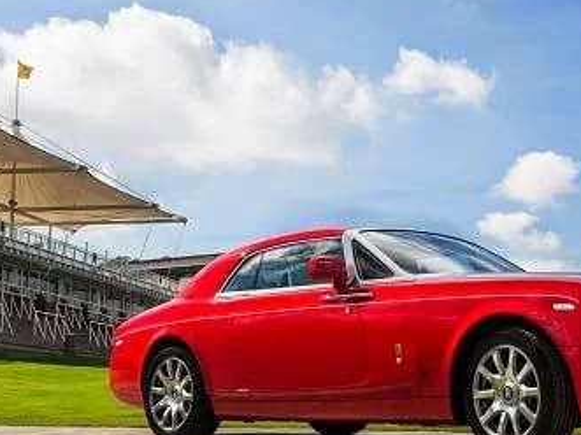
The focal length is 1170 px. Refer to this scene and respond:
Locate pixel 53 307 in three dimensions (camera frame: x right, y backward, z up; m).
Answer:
(-11.53, -57.67, -4.41)

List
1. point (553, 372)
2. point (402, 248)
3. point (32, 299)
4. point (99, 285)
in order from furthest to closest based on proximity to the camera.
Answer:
point (99, 285)
point (32, 299)
point (402, 248)
point (553, 372)

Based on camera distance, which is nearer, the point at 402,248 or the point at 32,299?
the point at 402,248

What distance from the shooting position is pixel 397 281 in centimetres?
835

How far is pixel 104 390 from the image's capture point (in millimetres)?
24987

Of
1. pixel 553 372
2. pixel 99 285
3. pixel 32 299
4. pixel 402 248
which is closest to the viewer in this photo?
pixel 553 372

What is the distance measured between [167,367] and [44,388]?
15.3 m

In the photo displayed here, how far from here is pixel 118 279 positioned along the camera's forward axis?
216 feet

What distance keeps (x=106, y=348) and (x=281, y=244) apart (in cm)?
4664

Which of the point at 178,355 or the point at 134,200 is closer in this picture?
the point at 178,355

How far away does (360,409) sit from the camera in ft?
27.6

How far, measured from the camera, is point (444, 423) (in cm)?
797

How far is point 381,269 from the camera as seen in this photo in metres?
8.60

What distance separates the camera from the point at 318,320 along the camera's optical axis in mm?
8735

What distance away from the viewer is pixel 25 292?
55478mm

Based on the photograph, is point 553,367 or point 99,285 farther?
point 99,285

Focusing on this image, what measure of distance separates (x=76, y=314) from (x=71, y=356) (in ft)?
46.8

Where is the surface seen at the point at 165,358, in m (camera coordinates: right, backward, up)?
(-1.07, -10.09, -1.21)

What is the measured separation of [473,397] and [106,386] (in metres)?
19.5

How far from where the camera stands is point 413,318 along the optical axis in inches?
318

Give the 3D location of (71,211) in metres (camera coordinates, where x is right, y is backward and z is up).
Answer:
(-12.10, -65.44, 0.33)

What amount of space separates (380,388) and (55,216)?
62.2 meters

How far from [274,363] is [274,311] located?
41 centimetres
